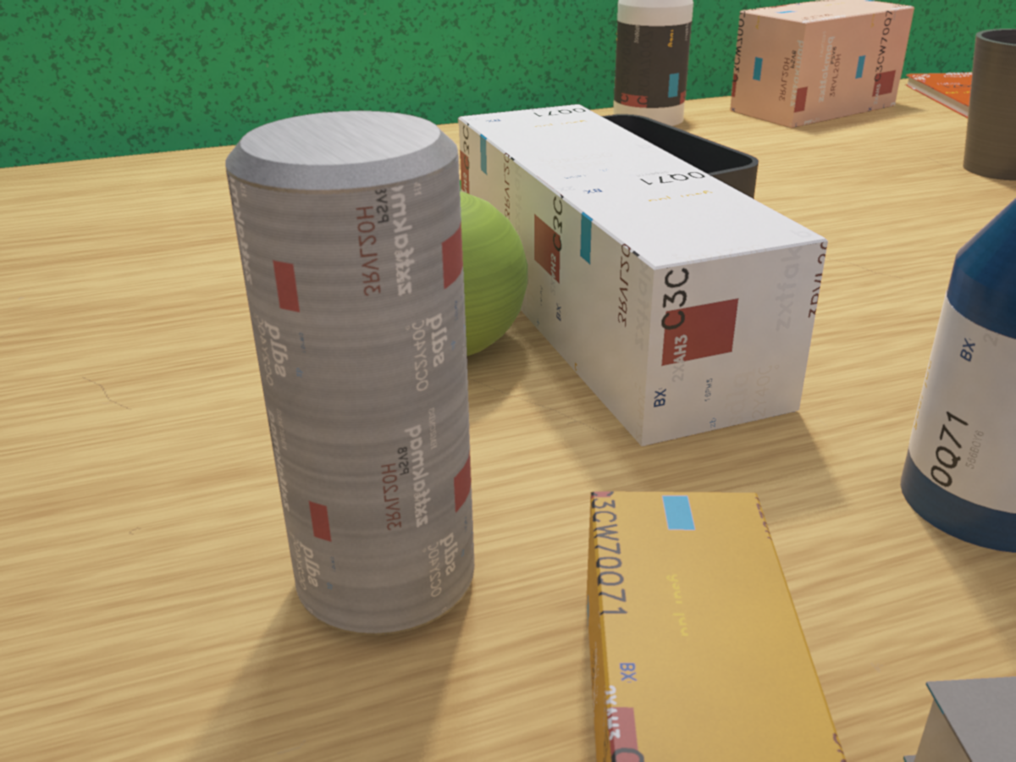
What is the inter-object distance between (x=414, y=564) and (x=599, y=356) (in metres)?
0.142

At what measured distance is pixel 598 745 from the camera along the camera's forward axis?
0.215m

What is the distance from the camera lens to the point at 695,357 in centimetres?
32.7

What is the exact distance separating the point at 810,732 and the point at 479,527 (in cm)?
13.8

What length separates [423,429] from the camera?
0.227m

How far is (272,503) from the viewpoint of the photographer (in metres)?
0.312

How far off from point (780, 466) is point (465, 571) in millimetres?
128

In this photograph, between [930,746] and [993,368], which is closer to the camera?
[930,746]

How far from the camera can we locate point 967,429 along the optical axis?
0.276 meters

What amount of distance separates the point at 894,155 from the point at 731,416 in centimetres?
39.7

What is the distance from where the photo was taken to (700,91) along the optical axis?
0.842 meters

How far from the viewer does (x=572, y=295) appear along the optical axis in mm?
373

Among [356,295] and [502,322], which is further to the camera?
[502,322]

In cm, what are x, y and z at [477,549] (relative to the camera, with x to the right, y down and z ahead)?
(-0.9, 5.3, 29.0)

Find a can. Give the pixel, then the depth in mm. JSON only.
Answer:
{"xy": [361, 359], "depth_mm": 211}

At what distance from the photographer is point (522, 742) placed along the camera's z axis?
22.7cm

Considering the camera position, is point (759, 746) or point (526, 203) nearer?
point (759, 746)

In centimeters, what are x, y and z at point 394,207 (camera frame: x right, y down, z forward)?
(-2.4, -3.7, 19.6)
